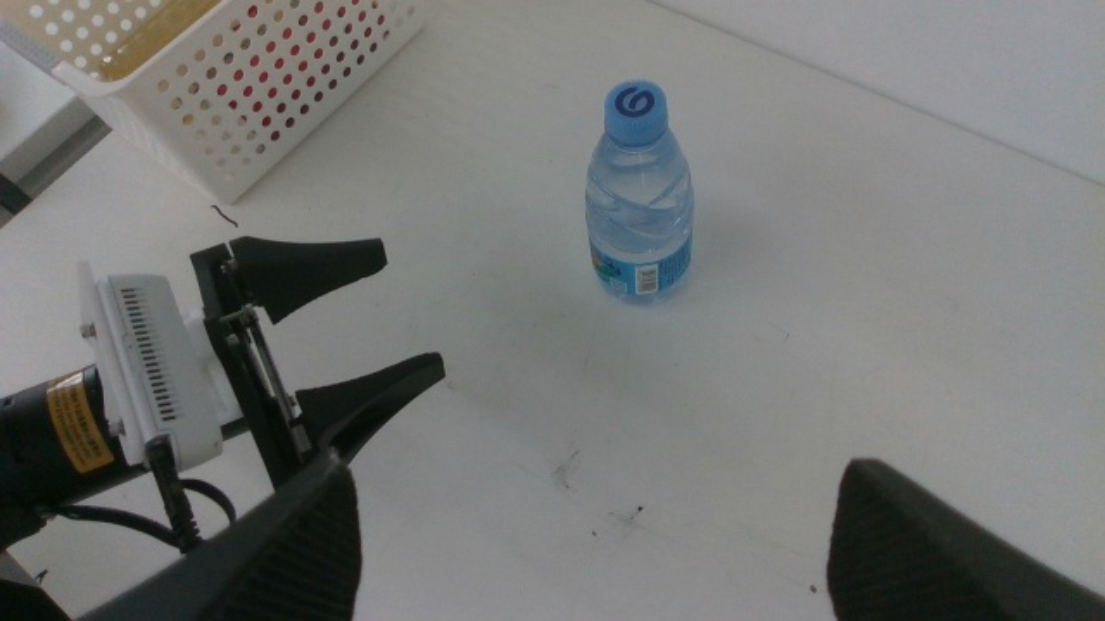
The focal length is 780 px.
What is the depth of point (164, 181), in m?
0.630
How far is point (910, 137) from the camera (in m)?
0.575
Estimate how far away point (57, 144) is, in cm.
67.9
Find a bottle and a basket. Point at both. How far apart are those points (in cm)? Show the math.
Bottle: at (639, 173), depth ≈ 41.6 cm
Basket: at (232, 92), depth ≈ 54.3 cm
Gap in the image plane ≈ 27.8 cm
Depth gap = 54.3 − 41.6 = 12.7 cm
Distance = √(gap in the image plane² + depth gap²) = √(27.8² + 12.7²) = 30.6 cm
